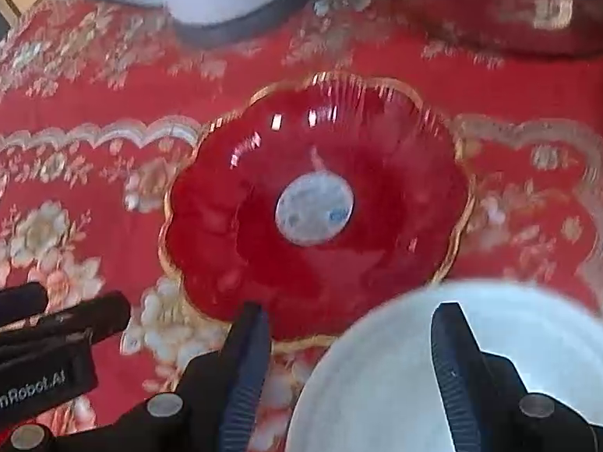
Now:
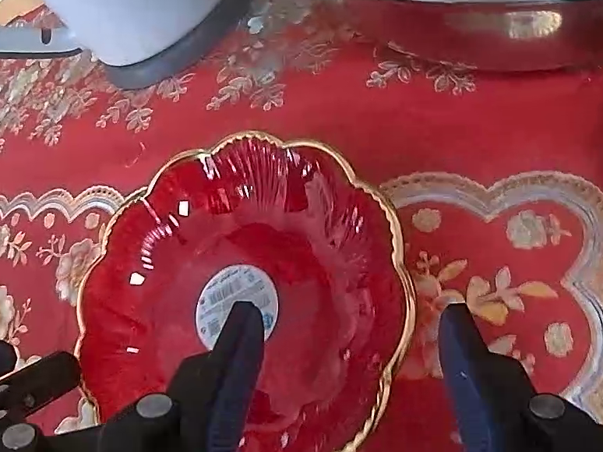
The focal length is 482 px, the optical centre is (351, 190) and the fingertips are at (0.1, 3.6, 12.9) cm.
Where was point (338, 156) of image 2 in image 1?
[411, 90]
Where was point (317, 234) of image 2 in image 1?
[389, 151]
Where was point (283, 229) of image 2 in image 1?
[359, 146]
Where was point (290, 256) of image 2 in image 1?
[365, 167]
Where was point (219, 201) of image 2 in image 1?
[307, 120]
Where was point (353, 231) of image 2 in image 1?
[420, 148]
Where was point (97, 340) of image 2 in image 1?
[182, 229]
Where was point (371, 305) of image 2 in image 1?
[433, 200]
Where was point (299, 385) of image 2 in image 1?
[369, 261]
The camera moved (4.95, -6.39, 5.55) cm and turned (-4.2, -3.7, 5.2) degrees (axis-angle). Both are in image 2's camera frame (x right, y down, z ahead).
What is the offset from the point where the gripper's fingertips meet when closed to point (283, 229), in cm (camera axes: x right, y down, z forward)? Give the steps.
Same point in image 1: (359, 146)
Lens distortion: small
With the camera's turn undone = (359, 146) rotated by (4.2, 3.7, -5.2) degrees = (385, 108)
Shift in y = 108 − 229 = -121 px
Pixels from centre = 108 − 190 = -82 px
Depth = (focal length × move down − pixels from centre × move ahead) / shift = (482 × (-6.39) − (-82) × 5.55) / (-121) = (-3079.98 − (-455.1)) / (-121) = -2624.88 / (-121) = 21.7 cm
Right of the camera = (x − centre x) × depth / focal length = (283 − 351) × 21.7 / 482 = -3.1 cm
Down from the camera = (y − centre y) × depth / focal length = (229 − 190) × 21.7 / 482 = 1.8 cm
Offset = (right, down, depth) − fingertips = (-3.1, 1.8, 21.7) − (0.1, 3.6, 12.9) = (-3.2, -1.8, 8.8) cm
Between the fingers? no
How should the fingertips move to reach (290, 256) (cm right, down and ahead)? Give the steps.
Same point in image 1: (365, 167)
Lens distortion: small
With the camera's turn undone = (365, 167) rotated by (4.2, 3.7, -5.2) degrees = (393, 129)
Shift in y = 129 − 256 = -127 px
Pixels from centre = 129 − 190 = -61 px
Depth = (focal length × move down − pixels from centre × move ahead) / shift = (482 × (-6.39) − (-61) × 5.55) / (-127) = (-3079.98 − (-338.55)) / (-127) = -2741.43 / (-127) = 21.6 cm
Right of the camera = (x − centre x) × depth / focal length = (290 − 351) × 21.6 / 482 = -2.7 cm
Down from the camera = (y − centre y) × depth / focal length = (256 − 190) × 21.6 / 482 = 3.0 cm
Offset = (right, down, depth) − fingertips = (-2.7, 3.0, 21.6) − (0.1, 3.6, 12.9) = (-2.8, -0.6, 8.7) cm
Between the fingers? no
